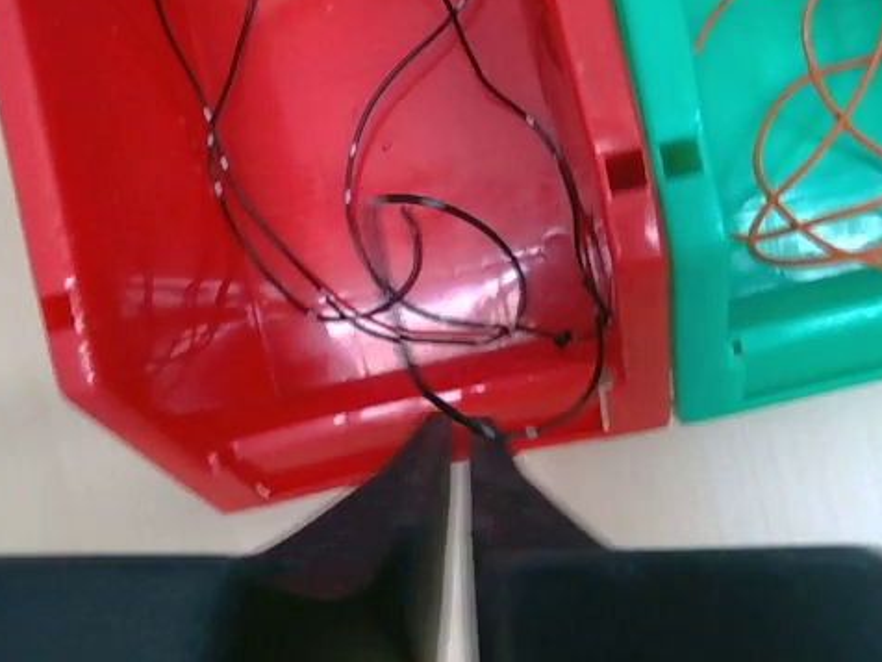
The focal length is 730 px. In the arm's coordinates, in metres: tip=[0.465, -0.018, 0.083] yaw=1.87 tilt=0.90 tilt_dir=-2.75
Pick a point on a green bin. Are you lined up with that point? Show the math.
Green bin: at (705, 282)
Going straight down, the gripper lands at: (493, 403)
Offset right in the picture ≈ 0.047 m
Offset up in the picture ≈ 0.028 m
Picture right, in the arm's axes = (cos(yaw), sin(yaw)) = (cos(1.87), sin(1.87)) = (-0.295, 0.956)
Picture up, in the arm's axes = (-sin(yaw), cos(yaw)) = (-0.956, -0.295)
Move = offset right × picture right + offset up × picture up = 0.047 × (-0.295, 0.956) + 0.028 × (-0.956, -0.295) = (-0.041, 0.037) m
Goal = tip + move = (0.465, -0.018) + (-0.041, 0.037) = (0.424, 0.019) m
Length of the move = √((-0.041)² + 0.037²) = 0.055 m
Lined up (within 0.02 m)? 0.055 ≥ 0.02, so no
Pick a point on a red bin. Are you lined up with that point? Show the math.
Red bin: at (23, 190)
Going straight down, the gripper lands at: (493, 403)
Offset right in the picture ≈ -0.084 m
Offset up in the picture ≈ 0.048 m
Picture right, in the arm's axes = (cos(yaw), sin(yaw)) = (cos(1.87), sin(1.87)) = (-0.295, 0.956)
Picture up, in the arm's axes = (-sin(yaw), cos(yaw)) = (-0.956, -0.295)
Move = offset right × picture right + offset up × picture up = -0.084 × (-0.295, 0.956) + 0.048 × (-0.956, -0.295) = (-0.021, -0.094) m
Goal = tip + move = (0.465, -0.018) + (-0.021, -0.094) = (0.444, -0.112) m
Length of the move = √((-0.021)² + (-0.094)²) = 0.096 m
Lined up (within 0.02 m)? 0.096 ≥ 0.02, so no
